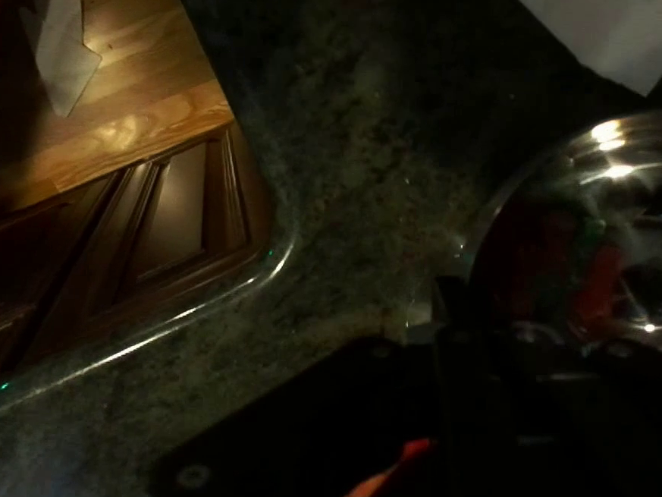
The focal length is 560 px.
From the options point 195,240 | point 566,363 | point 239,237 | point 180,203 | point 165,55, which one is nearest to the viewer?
point 566,363

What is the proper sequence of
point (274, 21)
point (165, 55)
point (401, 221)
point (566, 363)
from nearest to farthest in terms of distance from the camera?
point (566, 363)
point (274, 21)
point (401, 221)
point (165, 55)

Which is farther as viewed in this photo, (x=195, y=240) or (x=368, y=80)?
(x=195, y=240)

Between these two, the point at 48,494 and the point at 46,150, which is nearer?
the point at 48,494

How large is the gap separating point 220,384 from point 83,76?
973mm

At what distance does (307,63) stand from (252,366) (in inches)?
8.88

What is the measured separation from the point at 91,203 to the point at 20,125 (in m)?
0.359

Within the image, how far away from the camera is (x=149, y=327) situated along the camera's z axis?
40.8cm

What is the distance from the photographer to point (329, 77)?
36.6 cm

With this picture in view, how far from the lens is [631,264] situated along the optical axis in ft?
0.652

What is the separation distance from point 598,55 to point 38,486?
518mm

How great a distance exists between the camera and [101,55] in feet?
3.843

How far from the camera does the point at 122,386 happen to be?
0.414 m

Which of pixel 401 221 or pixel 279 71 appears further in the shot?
pixel 401 221

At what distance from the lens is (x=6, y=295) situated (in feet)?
2.193

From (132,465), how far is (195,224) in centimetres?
27.7

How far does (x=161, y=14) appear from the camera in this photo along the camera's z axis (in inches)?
45.98

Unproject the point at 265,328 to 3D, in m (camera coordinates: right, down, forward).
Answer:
(-0.049, 0.061, 0.421)

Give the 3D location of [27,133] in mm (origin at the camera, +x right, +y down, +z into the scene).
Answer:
(-627, -239, 1192)

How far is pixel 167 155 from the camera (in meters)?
1.116

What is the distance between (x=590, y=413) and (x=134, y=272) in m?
0.536

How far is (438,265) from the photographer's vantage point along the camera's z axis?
1.424ft

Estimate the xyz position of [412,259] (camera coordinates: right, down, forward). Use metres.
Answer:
(0.063, 0.009, 0.427)
